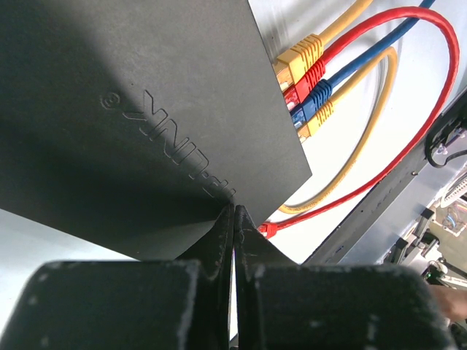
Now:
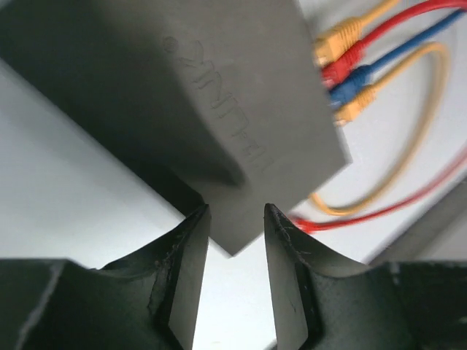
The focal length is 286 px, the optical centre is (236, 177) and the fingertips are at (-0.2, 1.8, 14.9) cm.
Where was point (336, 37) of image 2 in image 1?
[297, 60]
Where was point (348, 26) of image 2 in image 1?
[309, 47]
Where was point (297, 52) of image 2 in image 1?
[259, 84]
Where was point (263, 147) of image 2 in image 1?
[226, 181]
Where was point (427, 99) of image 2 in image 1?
[378, 98]
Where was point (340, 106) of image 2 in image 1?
[300, 126]
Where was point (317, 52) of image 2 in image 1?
[278, 76]
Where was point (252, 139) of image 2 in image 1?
[213, 177]
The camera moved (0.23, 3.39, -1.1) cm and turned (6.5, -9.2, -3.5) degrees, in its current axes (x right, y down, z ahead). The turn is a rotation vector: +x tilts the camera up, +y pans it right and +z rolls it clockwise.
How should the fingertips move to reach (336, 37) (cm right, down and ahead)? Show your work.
Same point in image 1: (297, 60)
Lens distortion: small
Without the rotation = (297, 60) rotated by (-6.5, 9.2, 3.5) degrees = (350, 97)
Shift in y = 97 - 37 = 60 px
Pixels from centre = 97 - 177 = -80 px
Depth = (focal length * move down - pixels from centre * move ahead) / shift = (286 * 3.39 - (-80) * (-1.1)) / 60 = (969.54 - 88) / 60 = 881.54 / 60 = 14.7 cm
Right of the camera = (x - centre x) * depth / focal length = (336 - 236) * 14.7 / 286 = 5.1 cm
Down from the camera = (y - centre y) * depth / focal length = (37 - 177) * 14.7 / 286 = -7.2 cm
From the fingertips = (right, down, depth) - fingertips = (5.1, -7.2, 14.7) - (-0.2, 1.8, 14.9) = (5.3, -9.0, -0.2) cm
Would closing now pinch that exact spot? no
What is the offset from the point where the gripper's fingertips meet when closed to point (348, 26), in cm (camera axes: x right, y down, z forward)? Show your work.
Same point in image 1: (309, 47)
Lens distortion: small
Without the rotation = (309, 47) rotated by (-6.5, 9.2, 3.5) degrees = (363, 84)
Shift in y = 84 - 26 = 58 px
Pixels from centre = 84 - 177 = -93 px
Depth = (focal length * move down - pixels from centre * move ahead) / shift = (286 * 3.39 - (-93) * (-1.1)) / 58 = (969.54 - 102.3) / 58 = 867.24 / 58 = 15.0 cm
Right of the camera = (x - centre x) * depth / focal length = (348 - 236) * 15.0 / 286 = 5.9 cm
Down from the camera = (y - centre y) * depth / focal length = (26 - 177) * 15.0 / 286 = -7.9 cm
From the fingertips = (right, down, depth) - fingertips = (5.9, -7.9, 15.0) - (-0.2, 1.8, 14.9) = (6.1, -9.7, 0.1) cm
Would closing now pinch that exact spot? no
